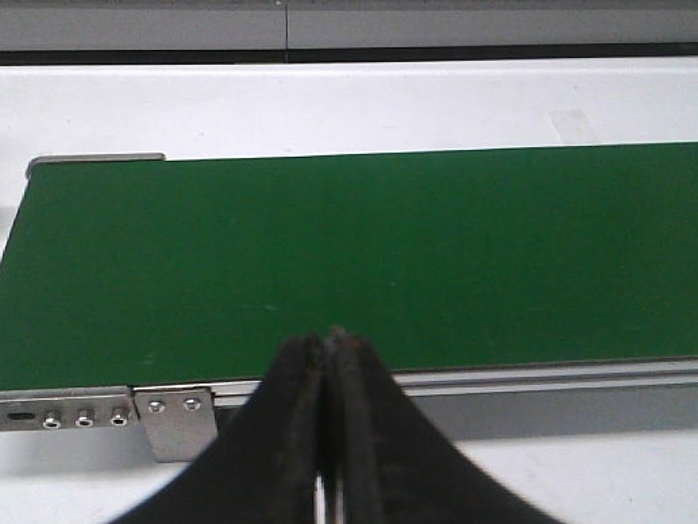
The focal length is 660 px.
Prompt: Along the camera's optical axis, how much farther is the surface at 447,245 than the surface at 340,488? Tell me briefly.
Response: 27.1 cm more distance.

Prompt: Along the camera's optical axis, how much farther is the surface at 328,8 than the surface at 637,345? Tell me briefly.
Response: 21.9 cm more distance.

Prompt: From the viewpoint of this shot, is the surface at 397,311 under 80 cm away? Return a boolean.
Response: True

